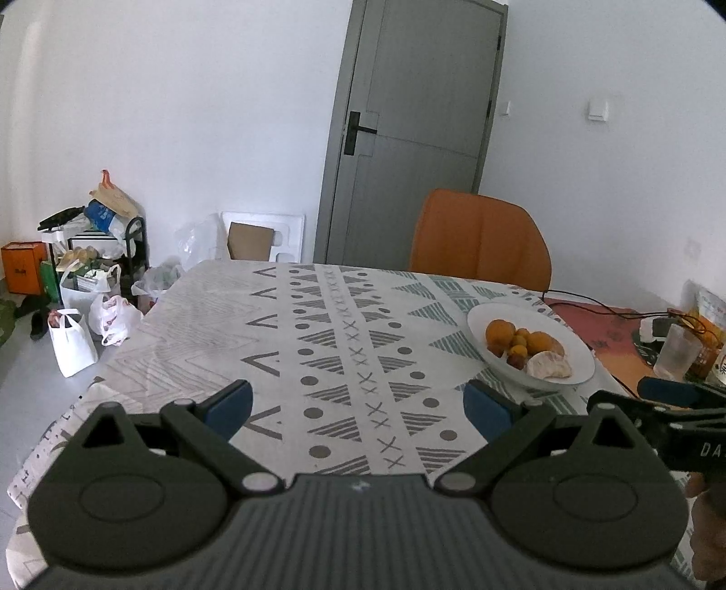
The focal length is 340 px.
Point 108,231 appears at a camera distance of 1355mm.
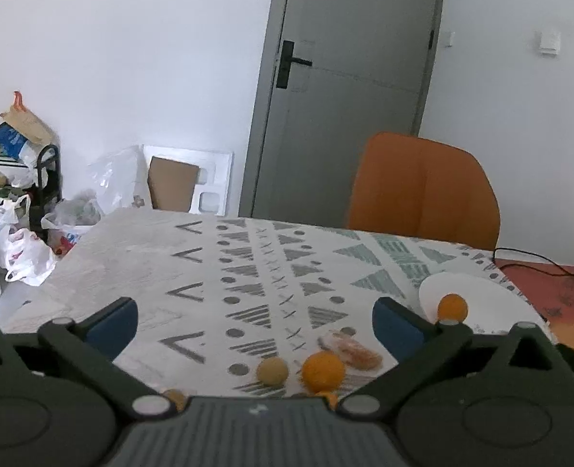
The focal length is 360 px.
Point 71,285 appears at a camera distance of 349mm.
